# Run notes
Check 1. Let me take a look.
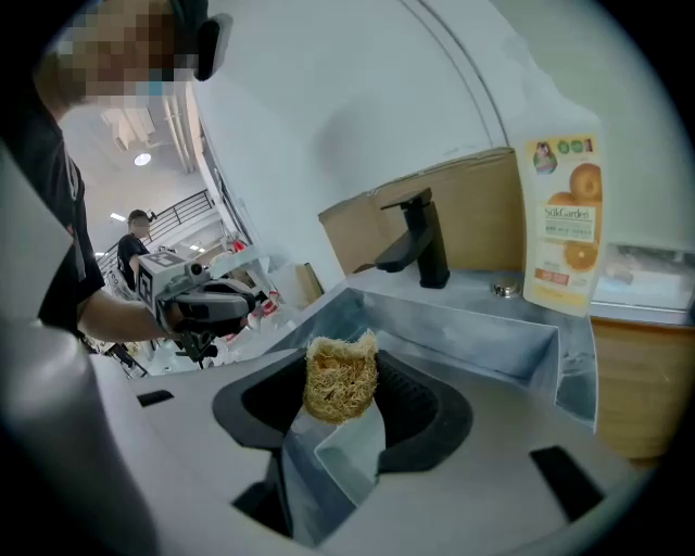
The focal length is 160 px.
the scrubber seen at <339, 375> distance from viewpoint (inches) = 3.6
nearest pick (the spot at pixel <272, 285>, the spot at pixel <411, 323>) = spot at pixel <411, 323>
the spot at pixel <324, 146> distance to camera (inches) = 16.5
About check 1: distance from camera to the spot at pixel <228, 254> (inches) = 39.8
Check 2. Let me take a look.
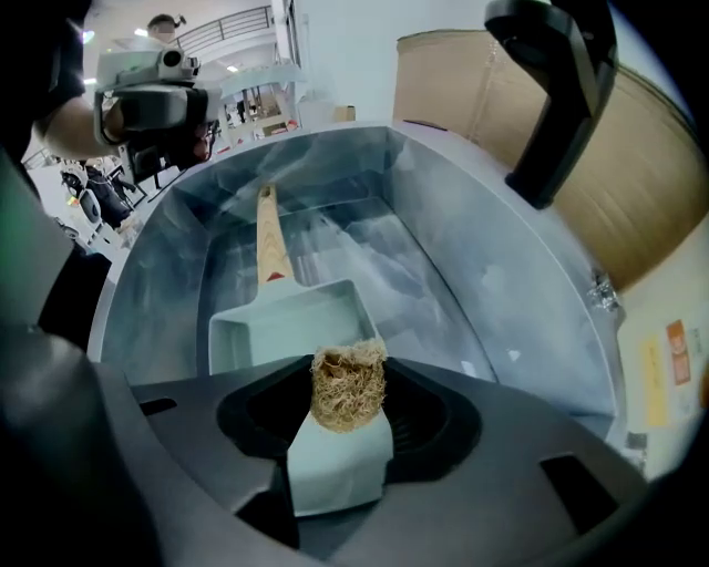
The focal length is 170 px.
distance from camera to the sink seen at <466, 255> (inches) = 6.2
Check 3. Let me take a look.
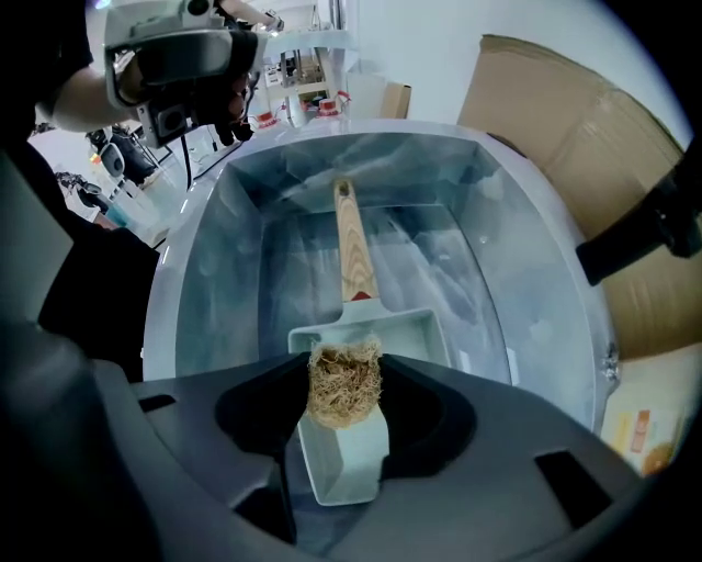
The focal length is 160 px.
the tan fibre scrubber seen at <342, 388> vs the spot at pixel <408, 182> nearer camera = tan fibre scrubber seen at <342, 388>
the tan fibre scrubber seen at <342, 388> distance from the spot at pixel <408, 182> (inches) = 10.5
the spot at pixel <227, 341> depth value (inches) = 5.0
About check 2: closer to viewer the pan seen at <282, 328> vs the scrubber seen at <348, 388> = scrubber
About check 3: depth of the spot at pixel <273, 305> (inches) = 7.8
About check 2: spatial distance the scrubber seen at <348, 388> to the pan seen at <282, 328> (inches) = 4.7
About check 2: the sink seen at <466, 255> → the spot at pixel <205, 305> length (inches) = 12.8
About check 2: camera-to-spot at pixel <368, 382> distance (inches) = 3.1
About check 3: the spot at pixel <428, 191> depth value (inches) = 9.6
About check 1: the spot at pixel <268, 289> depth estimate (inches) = 46.4
